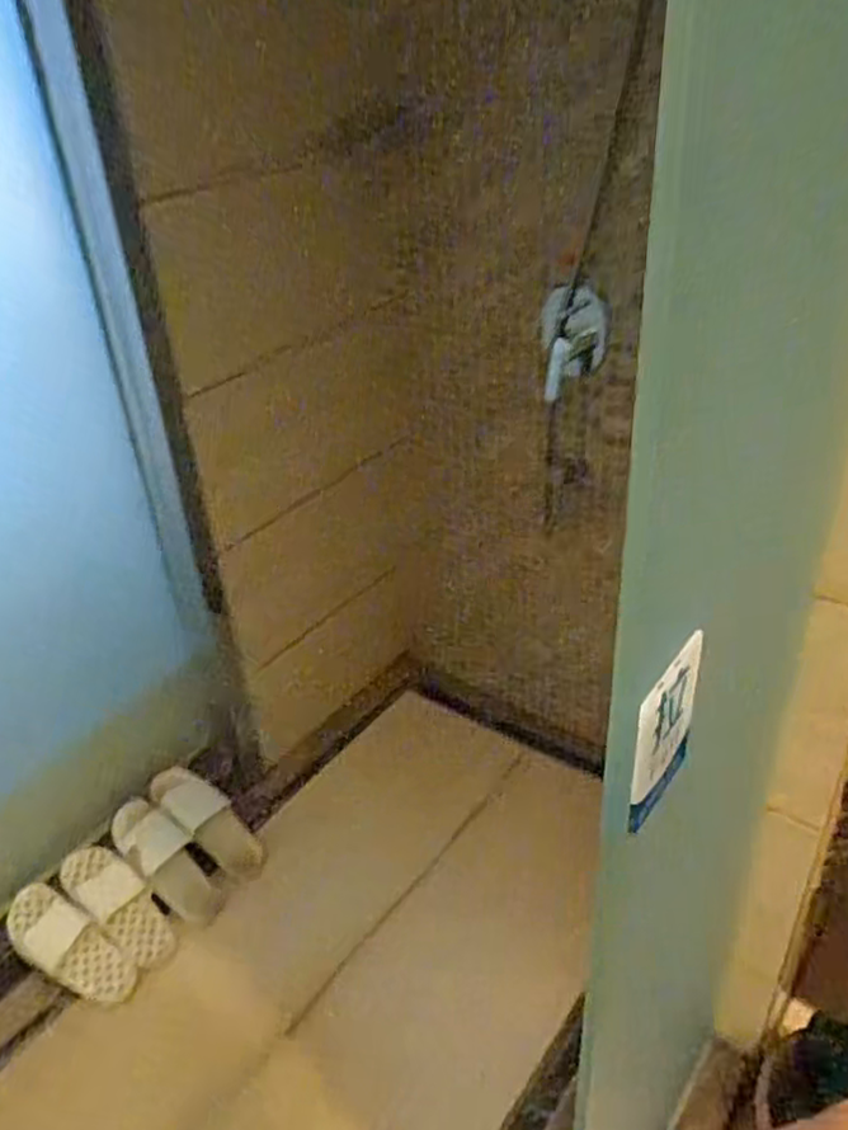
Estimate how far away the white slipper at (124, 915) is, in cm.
157.2
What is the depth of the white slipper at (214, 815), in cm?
170.5
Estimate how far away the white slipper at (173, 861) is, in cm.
162.6
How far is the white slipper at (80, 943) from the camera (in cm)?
150.9
